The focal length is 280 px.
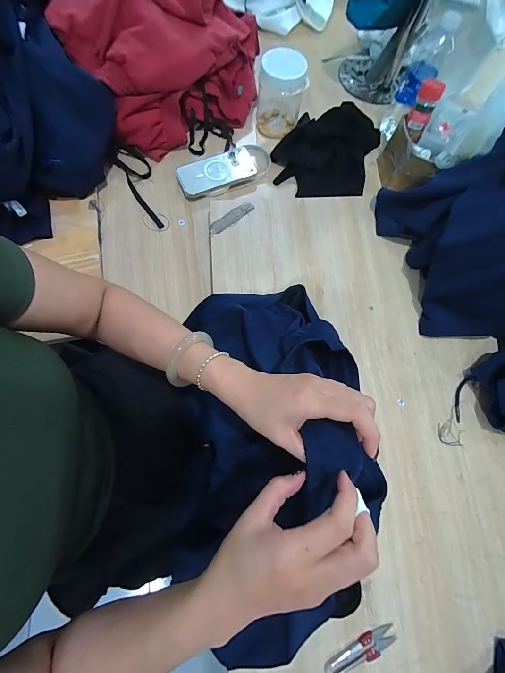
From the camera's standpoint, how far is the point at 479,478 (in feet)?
1.44

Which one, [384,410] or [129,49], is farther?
[129,49]

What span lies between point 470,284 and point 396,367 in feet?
0.55

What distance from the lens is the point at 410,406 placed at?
1.521ft

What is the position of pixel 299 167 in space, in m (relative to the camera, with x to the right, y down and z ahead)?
(0.104, -0.370, 0.616)

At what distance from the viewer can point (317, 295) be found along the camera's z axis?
1.673 feet

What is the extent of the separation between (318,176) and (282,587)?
2.234ft

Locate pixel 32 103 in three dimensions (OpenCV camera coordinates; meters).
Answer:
(-0.374, -0.397, 0.478)

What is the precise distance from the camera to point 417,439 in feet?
1.47

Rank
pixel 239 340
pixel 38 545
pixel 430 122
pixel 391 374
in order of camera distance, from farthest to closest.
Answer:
pixel 430 122
pixel 391 374
pixel 239 340
pixel 38 545

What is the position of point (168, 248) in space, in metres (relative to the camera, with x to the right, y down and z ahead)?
(-0.169, -0.178, 0.566)

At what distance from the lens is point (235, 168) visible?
0.60m

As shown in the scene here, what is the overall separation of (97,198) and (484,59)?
2.771 feet

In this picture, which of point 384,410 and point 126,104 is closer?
point 384,410

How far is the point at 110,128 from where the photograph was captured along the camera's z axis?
0.56m

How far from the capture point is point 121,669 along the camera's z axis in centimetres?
23.6

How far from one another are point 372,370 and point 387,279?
6.89 inches

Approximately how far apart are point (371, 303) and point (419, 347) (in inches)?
4.40

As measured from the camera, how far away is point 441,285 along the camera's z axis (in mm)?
461

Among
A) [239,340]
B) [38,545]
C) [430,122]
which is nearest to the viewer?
[38,545]

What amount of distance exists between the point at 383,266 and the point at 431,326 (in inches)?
5.37

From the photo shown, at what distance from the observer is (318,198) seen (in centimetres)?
56.6
